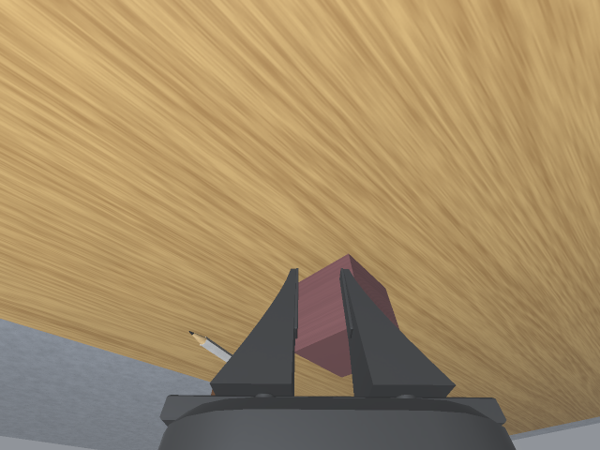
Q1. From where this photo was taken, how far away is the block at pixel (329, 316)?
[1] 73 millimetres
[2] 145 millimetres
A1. [2]

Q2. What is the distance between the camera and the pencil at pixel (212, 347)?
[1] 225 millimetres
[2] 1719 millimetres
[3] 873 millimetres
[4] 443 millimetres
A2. [1]

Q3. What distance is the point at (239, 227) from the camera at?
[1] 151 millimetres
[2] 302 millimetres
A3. [1]

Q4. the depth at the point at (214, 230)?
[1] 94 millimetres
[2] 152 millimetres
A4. [2]

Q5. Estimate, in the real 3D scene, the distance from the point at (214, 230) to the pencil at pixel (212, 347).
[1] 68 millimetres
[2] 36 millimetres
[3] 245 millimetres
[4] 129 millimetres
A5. [4]

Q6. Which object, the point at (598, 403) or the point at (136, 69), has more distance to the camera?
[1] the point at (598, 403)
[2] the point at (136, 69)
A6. [1]

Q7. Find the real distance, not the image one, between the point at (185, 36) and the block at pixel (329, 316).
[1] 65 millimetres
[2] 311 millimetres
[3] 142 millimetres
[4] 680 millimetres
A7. [3]

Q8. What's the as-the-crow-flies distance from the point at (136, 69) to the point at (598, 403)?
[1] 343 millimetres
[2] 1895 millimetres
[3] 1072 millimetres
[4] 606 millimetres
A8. [4]

